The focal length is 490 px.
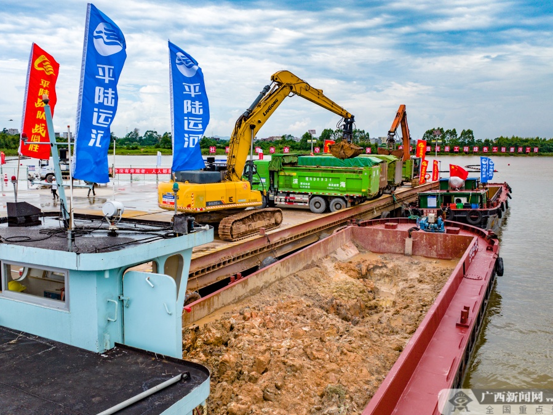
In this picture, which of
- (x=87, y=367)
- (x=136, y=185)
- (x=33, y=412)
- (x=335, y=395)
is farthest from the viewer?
(x=136, y=185)

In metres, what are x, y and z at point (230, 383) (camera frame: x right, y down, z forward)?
(-0.57, 2.17, 5.99)

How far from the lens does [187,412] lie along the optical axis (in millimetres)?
3756

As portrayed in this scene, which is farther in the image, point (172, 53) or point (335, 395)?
point (172, 53)

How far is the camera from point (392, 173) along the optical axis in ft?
78.0

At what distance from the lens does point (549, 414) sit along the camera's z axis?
302 inches

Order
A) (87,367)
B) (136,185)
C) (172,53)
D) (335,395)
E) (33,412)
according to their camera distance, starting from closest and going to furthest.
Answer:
(33,412) < (87,367) < (335,395) < (172,53) < (136,185)

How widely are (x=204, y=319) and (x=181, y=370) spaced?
3950mm

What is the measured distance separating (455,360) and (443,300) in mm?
1878

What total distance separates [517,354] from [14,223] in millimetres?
9221

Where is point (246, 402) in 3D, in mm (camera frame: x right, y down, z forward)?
(-349, 2243, 5591)

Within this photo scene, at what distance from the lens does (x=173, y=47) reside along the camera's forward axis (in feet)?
30.4

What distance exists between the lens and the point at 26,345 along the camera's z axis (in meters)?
4.51

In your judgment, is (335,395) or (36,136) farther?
(36,136)

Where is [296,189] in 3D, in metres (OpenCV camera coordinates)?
(0.77, -0.72, 19.33)

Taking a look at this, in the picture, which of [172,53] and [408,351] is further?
[172,53]

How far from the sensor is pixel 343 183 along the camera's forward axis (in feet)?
61.1

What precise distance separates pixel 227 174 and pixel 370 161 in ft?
23.2

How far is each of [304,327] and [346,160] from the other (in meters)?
12.1

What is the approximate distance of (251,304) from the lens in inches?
364

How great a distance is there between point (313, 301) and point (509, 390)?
3.72 m

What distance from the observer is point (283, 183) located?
19.5 meters

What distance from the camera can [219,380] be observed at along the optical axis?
5.99m
